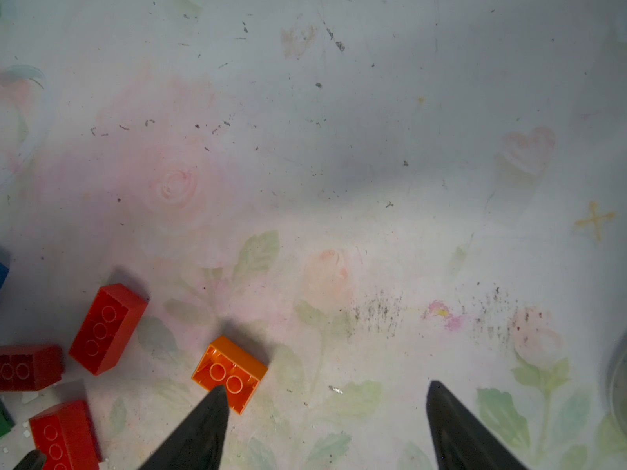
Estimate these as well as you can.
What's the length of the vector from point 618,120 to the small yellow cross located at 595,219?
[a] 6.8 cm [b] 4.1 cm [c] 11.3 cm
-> [a] 6.8 cm
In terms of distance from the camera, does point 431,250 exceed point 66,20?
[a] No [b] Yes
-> [a] No
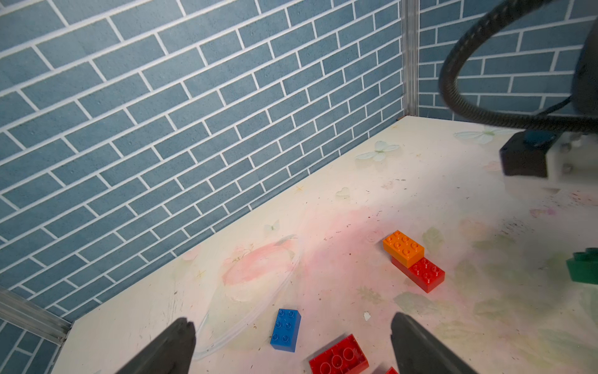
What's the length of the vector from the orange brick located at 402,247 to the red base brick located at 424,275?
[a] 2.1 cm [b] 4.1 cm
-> [b] 4.1 cm
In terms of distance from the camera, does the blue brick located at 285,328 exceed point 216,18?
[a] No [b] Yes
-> [a] No
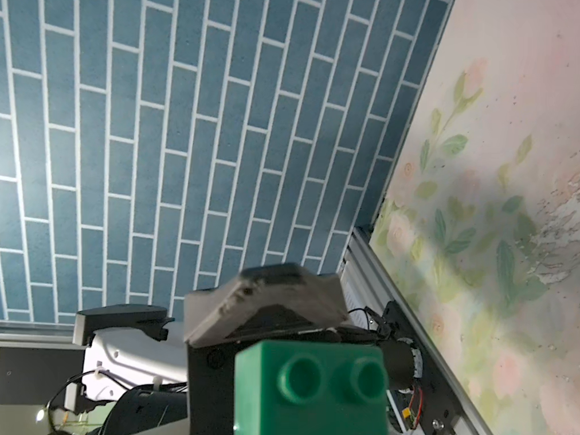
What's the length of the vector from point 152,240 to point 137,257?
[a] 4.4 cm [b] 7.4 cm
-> [a] 4.4 cm
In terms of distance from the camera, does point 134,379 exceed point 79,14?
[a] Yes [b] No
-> [b] No
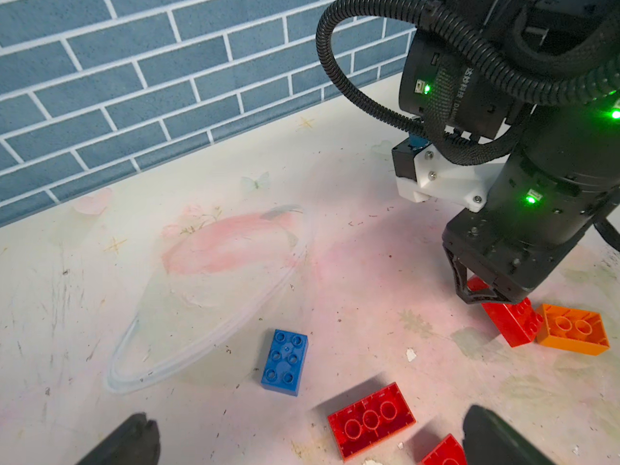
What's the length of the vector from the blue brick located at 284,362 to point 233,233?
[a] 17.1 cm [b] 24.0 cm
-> [a] 17.1 cm
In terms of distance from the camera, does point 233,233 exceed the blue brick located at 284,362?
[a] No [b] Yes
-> [b] Yes
